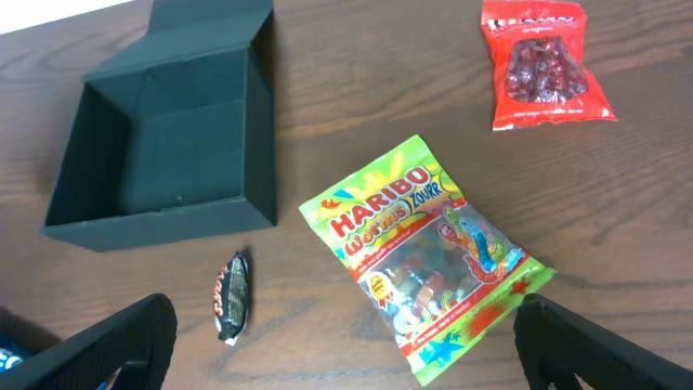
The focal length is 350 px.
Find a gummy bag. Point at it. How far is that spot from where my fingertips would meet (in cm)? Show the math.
Where the fingertips would meet: at (342, 322), depth ≈ 9.5 cm
Gummy bag: at (444, 275), depth ≈ 29.2 cm
Ahead = object depth - fingertip depth = 29.2 - 9.5 = 19.7 cm
Right of the fingertips ≈ 8.5 cm
Down from the fingertips ≈ 3.4 cm
Total distance = √(ahead² + right² + down²) = √(19.7² + 8.5² + 3.4²) = 21.7 cm
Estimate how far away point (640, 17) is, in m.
0.405
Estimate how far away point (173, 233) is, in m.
0.351
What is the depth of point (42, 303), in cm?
37.2
